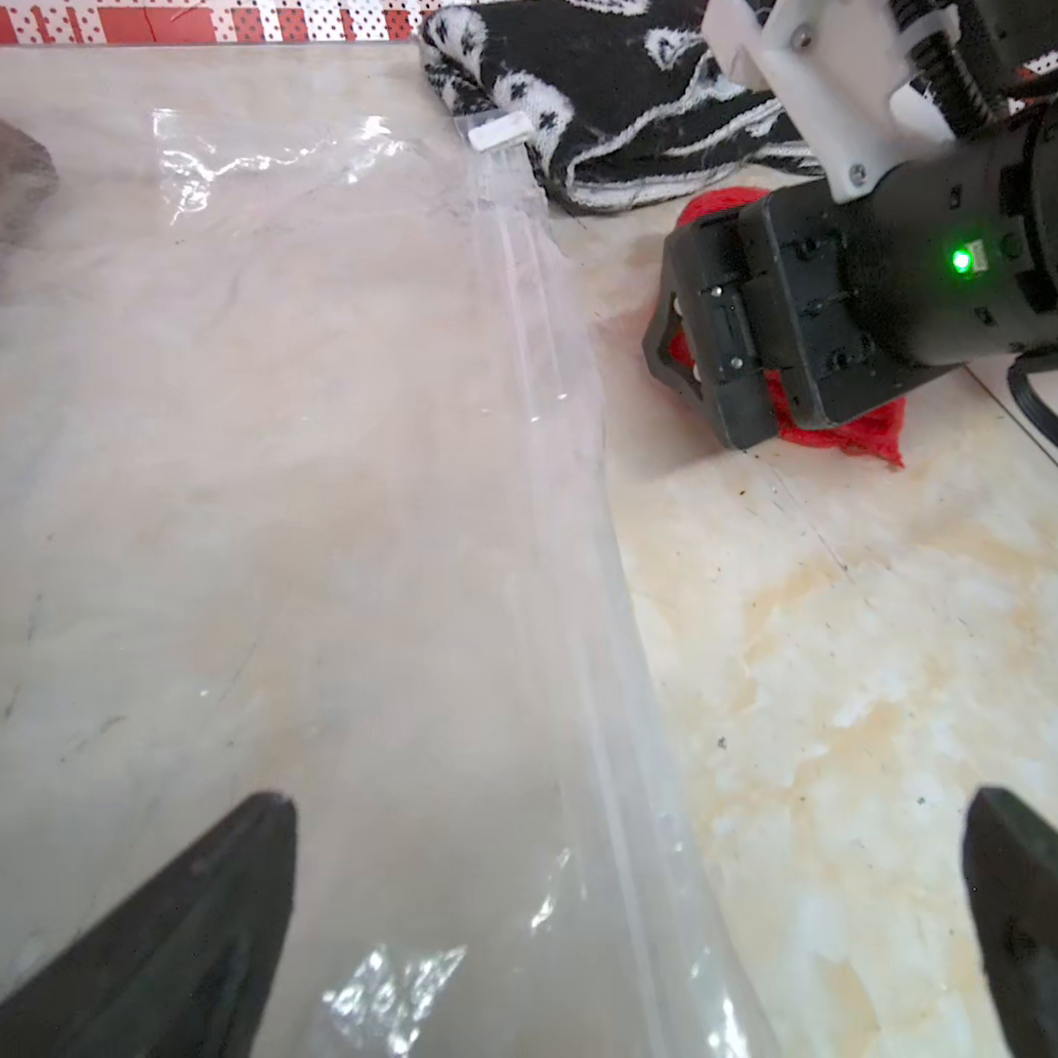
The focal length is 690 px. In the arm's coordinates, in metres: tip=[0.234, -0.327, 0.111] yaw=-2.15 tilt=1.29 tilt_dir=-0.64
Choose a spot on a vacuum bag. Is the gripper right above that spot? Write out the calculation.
Vacuum bag: at (292, 491)
Spot straight below the gripper: (536, 987)
Offset right in the picture ~ -0.096 m
Offset up in the picture ~ 0.128 m
Picture right, in the arm's axes = (cos(yaw), sin(yaw)) = (cos(-2.15), sin(-2.15)) = (-0.547, -0.837)
Picture up, in the arm's axes = (-sin(yaw), cos(yaw)) = (0.837, -0.547)
Move = offset right * picture right + offset up * picture up = -0.096 * (-0.547, -0.837) + 0.128 * (0.837, -0.547) = (0.160, 0.010) m
Goal = tip + move = (0.234, -0.327) + (0.160, 0.010) = (0.394, -0.317) m
Length of the move = sqrt(0.160**2 + 0.010**2) = 0.160 m
Lined up (within 0.02 m)? 0.160 >= 0.02, so no
